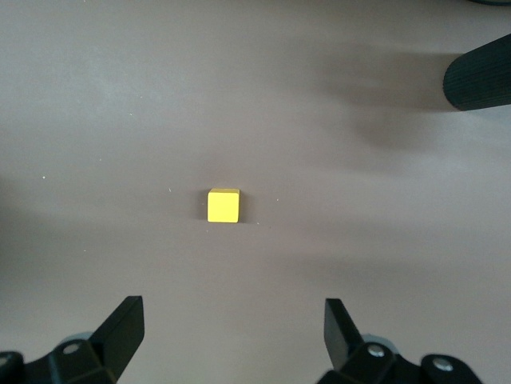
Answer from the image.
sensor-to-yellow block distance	50.4 cm
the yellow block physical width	5.1 cm
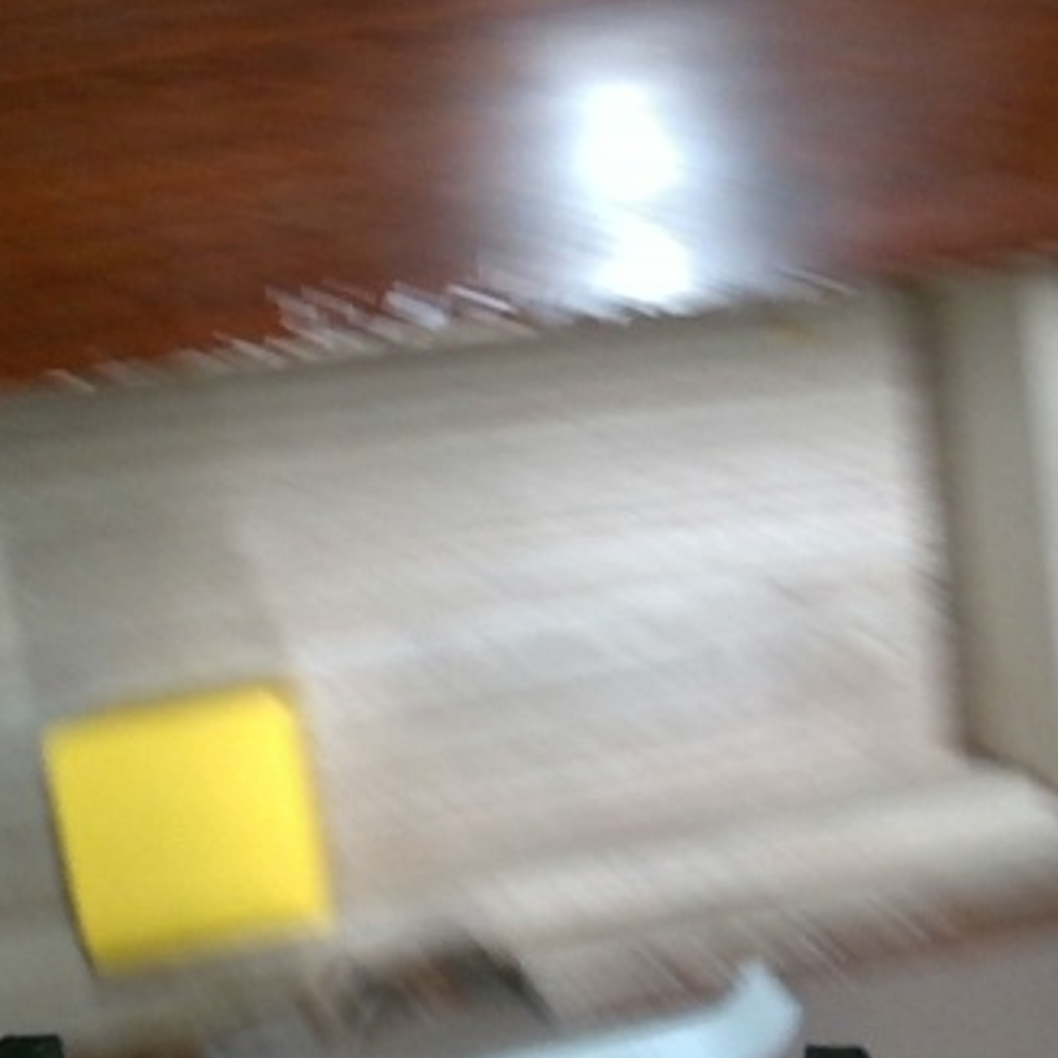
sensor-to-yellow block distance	26.2 cm
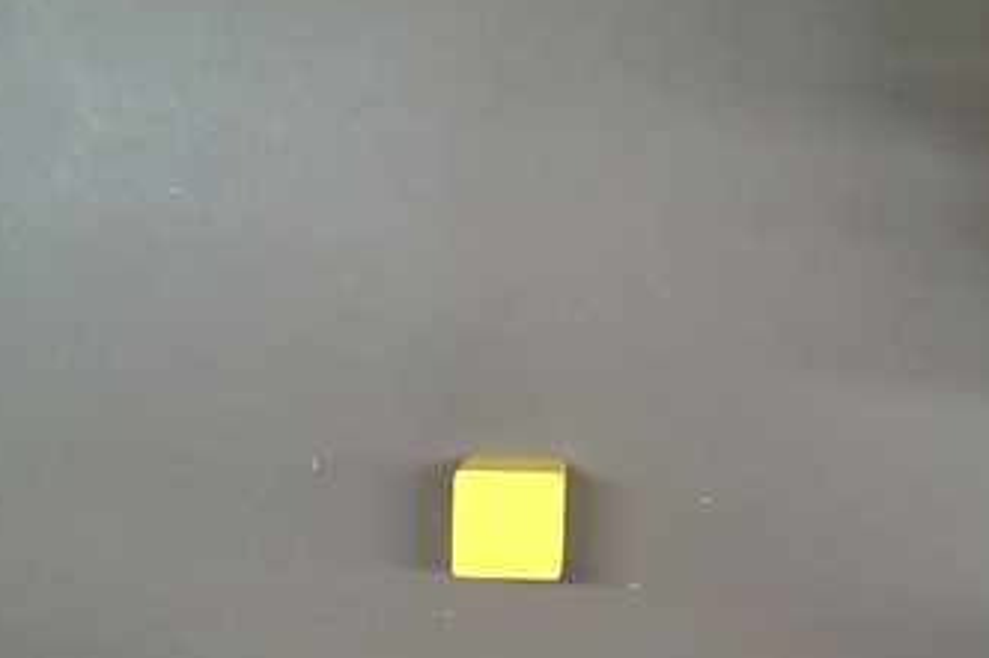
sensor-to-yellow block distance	51.6 cm
